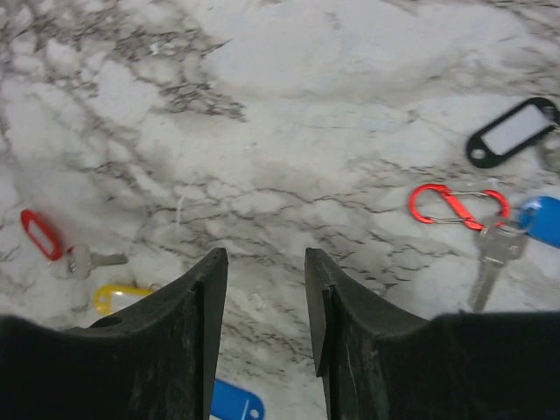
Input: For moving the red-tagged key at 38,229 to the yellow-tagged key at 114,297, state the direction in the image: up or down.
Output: down
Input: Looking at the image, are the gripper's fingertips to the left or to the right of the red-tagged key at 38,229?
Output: right
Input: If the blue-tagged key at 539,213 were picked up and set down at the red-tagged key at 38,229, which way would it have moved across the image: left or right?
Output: left
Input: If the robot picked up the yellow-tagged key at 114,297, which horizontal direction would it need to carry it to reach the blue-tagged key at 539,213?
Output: right
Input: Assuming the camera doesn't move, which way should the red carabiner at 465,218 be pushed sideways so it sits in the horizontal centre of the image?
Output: left
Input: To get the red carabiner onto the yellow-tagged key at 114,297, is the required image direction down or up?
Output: down
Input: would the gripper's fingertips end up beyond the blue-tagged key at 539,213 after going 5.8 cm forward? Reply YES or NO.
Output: YES
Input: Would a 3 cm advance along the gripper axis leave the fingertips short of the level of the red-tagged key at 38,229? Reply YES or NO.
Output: YES
